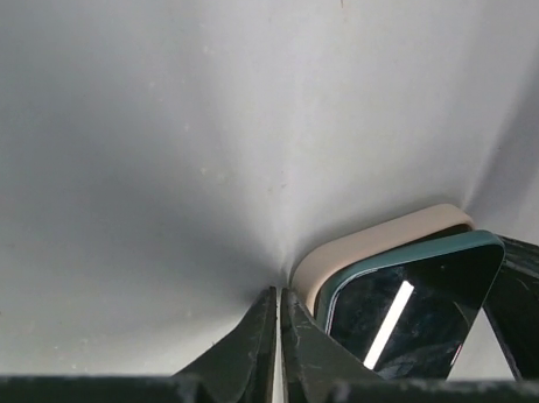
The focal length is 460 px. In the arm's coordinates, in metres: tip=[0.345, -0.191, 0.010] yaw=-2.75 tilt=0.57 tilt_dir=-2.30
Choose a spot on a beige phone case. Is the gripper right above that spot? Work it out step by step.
Beige phone case: pixel (340, 253)
Going straight down, the gripper lands at: (272, 295)
Error right in the image: about 0.022 m
Error up in the image: about 0.011 m
Image right, in the arm's axes = (cos(yaw), sin(yaw)) = (cos(-2.75), sin(-2.75)) = (-0.924, -0.382)
Image up, in the arm's axes = (-sin(yaw), cos(yaw)) = (0.382, -0.924)
Move = error right * image right + error up * image up = 0.022 * (-0.924, -0.382) + 0.011 * (0.382, -0.924) = (-0.016, -0.019) m
Goal = tip + move = (0.345, -0.191) + (-0.016, -0.019) = (0.329, -0.210) m
Distance to move = sqrt((-0.016)^2 + (-0.019)^2) = 0.025 m
Lined up (within 0.02 m)? 0.025 >= 0.02, so no
